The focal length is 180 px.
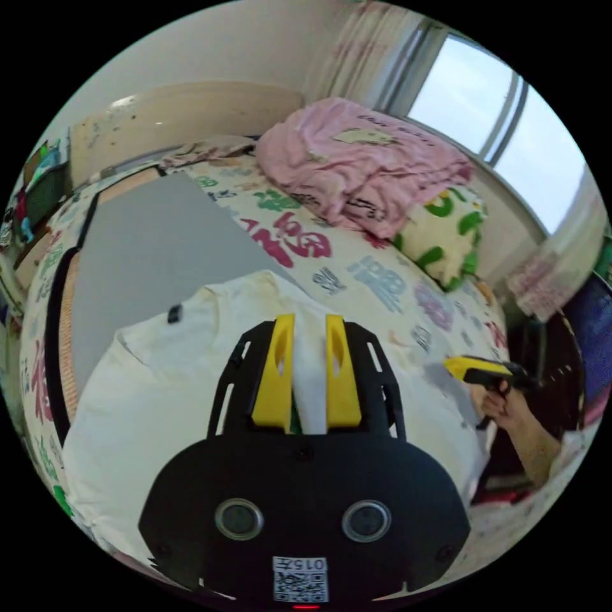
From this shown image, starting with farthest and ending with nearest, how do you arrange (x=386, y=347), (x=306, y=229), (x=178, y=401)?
(x=306, y=229) > (x=386, y=347) > (x=178, y=401)

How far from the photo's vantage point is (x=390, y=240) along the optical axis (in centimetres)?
62.5

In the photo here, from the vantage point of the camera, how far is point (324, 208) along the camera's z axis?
0.535 meters

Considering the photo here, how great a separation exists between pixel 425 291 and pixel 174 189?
3.399 ft

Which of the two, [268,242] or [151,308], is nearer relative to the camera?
[151,308]

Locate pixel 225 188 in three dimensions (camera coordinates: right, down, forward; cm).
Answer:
(-32.8, -48.9, 56.6)

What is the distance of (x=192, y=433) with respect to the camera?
0.186m

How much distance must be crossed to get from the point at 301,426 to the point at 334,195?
0.610 meters

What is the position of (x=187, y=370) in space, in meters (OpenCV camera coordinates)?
(-0.184, 0.087, 0.230)

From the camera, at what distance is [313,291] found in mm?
385

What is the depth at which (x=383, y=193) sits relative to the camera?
1.676 feet

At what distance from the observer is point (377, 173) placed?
49.3 centimetres

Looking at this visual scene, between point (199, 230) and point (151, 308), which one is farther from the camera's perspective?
point (199, 230)

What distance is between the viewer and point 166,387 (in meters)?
0.205

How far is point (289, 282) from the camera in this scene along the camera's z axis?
14.87 inches

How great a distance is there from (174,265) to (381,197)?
65.0 cm

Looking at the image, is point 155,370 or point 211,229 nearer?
point 155,370

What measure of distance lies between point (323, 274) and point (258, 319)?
198 mm

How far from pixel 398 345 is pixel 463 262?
47.9cm

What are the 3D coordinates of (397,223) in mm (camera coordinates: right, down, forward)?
(325, -326, 565)

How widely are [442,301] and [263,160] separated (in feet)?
3.286

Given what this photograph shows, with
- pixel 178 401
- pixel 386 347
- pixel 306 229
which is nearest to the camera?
pixel 178 401

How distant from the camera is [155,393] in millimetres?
195
